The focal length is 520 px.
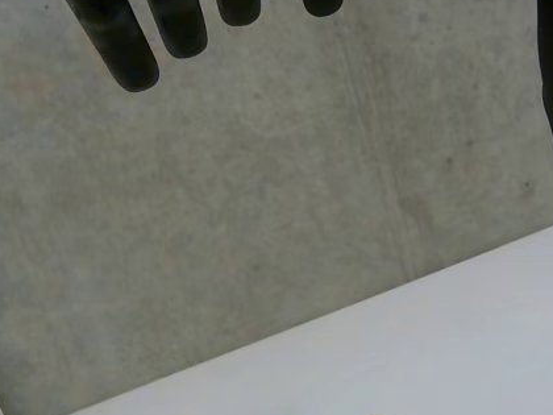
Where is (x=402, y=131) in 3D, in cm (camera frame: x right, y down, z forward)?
(17.6, -10.7, 70.5)

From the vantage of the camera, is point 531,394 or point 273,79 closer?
point 531,394

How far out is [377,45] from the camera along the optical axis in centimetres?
67.7

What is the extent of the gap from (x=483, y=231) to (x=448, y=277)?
99 mm

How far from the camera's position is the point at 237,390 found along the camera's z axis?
63.7 cm

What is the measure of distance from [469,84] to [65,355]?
0.656 meters

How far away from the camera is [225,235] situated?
70.2 centimetres

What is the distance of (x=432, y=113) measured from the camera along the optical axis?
2.317 ft

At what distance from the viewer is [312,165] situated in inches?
27.50

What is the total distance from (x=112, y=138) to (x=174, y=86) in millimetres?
100

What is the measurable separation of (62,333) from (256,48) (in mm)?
443

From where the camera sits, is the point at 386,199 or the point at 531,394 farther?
the point at 386,199

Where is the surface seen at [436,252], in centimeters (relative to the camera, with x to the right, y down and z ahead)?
(23.8, 6.7, 75.0)

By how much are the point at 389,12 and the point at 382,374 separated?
1.504 feet

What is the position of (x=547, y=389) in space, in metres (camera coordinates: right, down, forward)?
(0.248, 0.167, 0.451)

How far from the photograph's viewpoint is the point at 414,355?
0.576 metres

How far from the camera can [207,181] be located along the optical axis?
0.684m

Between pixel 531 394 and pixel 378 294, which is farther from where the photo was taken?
pixel 378 294

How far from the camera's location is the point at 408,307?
0.681m

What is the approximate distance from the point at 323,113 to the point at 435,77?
0.550 ft

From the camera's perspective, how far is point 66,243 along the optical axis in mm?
677
